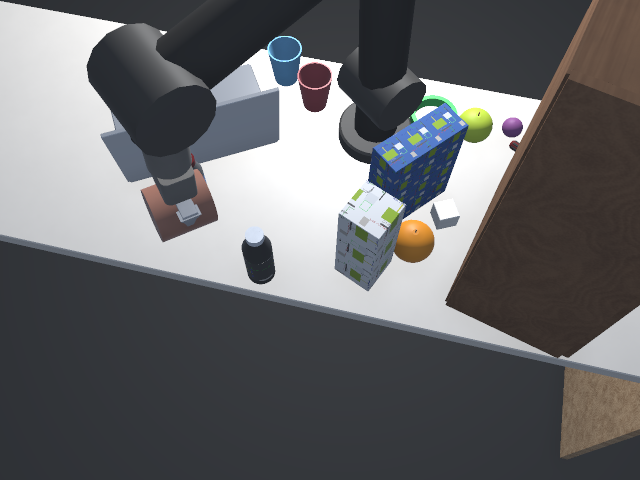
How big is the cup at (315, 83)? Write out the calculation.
True span ≈ 9.5 cm
Opposite edges: (315, 62), (315, 111)
Span in the image = 111 - 62 = 49 px
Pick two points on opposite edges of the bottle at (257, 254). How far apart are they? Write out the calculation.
True span ≈ 4.7 cm
Opposite edges: (244, 257), (272, 252)
Span in the image = √((272 - 244)² + (257 - 252)²) = 28 px
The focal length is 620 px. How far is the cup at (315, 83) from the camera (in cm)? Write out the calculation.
Depth = focal length · true span / span in the image = 620 · 9.5 / 49 = 120.2 cm
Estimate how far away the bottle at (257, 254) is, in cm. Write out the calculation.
Depth = focal length · true span / span in the image = 620 · 4.7 / 28 = 104.1 cm
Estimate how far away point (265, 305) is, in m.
1.848
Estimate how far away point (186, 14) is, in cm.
237.1
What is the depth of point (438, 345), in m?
1.797
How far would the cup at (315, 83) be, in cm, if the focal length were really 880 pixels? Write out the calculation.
Depth = focal length · true span / span in the image = 880 · 9.5 / 49 = 170.6 cm
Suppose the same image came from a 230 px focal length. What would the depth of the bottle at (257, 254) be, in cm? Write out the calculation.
Depth = focal length · true span / span in the image = 230 · 4.7 / 28 = 38.6 cm
